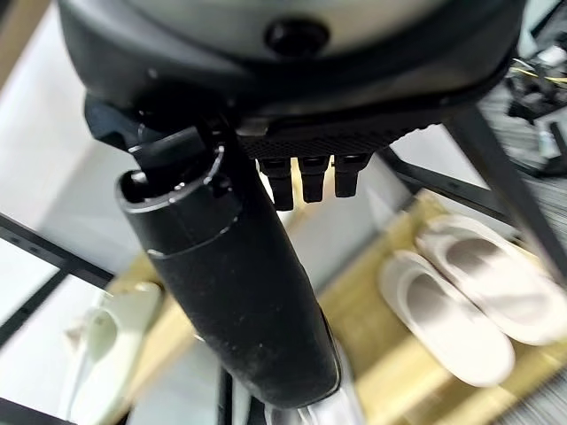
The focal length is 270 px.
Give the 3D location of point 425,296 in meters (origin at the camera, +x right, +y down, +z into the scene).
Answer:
(0.228, 0.118, 0.424)

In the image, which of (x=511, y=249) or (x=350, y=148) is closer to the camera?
(x=350, y=148)

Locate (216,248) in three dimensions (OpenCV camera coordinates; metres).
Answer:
(-0.014, 0.006, 0.058)

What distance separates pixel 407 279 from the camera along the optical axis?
44.3 centimetres

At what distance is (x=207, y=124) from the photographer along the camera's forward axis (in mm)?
56

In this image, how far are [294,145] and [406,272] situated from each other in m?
0.451

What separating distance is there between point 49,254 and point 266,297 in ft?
2.110

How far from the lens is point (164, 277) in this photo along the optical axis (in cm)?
6.2

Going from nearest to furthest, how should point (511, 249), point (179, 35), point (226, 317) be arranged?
point (179, 35), point (226, 317), point (511, 249)

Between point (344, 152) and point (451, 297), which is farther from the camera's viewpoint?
point (451, 297)

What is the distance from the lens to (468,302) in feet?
1.274

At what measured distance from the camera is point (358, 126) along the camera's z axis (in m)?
0.062

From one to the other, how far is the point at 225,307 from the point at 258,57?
54mm

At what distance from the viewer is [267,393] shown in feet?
0.276

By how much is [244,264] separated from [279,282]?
0.038 feet

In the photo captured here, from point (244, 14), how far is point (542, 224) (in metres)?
0.354

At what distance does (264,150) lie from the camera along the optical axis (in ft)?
0.241

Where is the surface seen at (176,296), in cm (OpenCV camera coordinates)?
(-2.5, 1.8, 6.4)

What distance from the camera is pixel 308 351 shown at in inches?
3.16

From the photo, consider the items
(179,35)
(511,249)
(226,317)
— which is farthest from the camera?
(511,249)

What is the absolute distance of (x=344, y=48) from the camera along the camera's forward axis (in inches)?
1.76

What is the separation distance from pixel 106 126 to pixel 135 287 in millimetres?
496

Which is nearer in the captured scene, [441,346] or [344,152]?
[344,152]
